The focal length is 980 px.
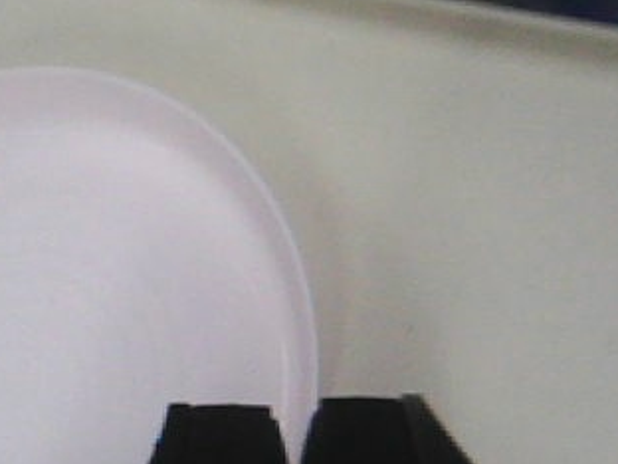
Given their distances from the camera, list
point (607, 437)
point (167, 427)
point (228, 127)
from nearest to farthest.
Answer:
point (167, 427), point (607, 437), point (228, 127)

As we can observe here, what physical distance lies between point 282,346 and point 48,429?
0.222 feet

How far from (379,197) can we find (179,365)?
0.230 ft

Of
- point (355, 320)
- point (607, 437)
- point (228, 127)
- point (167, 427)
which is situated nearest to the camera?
point (167, 427)

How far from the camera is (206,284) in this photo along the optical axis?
264 millimetres

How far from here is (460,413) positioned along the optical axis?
0.796ft

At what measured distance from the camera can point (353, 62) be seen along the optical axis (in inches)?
11.04

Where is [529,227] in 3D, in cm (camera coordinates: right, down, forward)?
(5.7, -0.1, 25.3)

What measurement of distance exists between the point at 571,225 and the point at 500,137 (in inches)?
1.20

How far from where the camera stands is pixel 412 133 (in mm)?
269

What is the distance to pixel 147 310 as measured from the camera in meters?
0.266

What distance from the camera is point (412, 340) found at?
251 millimetres

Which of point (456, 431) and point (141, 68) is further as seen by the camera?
point (141, 68)

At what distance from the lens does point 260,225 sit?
0.260m

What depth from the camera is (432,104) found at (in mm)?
270

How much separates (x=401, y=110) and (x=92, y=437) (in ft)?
0.399

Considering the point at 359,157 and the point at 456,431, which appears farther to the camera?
the point at 359,157

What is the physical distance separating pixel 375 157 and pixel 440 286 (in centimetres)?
4.1

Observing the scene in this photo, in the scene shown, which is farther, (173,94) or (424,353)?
(173,94)

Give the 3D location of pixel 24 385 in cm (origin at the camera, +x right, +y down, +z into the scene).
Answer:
(-7.8, 4.2, 26.8)

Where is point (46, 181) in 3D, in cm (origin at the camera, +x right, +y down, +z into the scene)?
(-7.7, -1.5, 28.7)

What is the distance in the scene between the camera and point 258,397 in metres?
0.248

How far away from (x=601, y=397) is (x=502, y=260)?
41 mm
